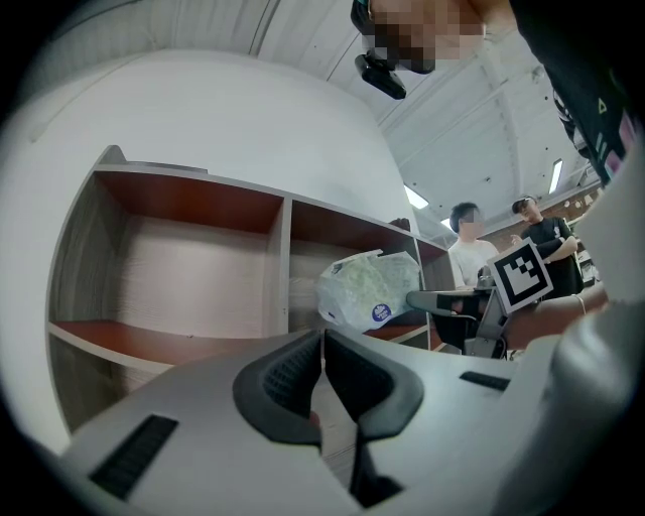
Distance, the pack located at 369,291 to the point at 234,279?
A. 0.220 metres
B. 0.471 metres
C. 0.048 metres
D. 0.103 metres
A. 0.220 metres
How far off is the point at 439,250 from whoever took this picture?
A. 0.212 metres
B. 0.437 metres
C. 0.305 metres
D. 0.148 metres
B. 0.437 metres
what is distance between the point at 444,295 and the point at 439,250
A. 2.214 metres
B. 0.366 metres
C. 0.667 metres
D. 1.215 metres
B. 0.366 metres
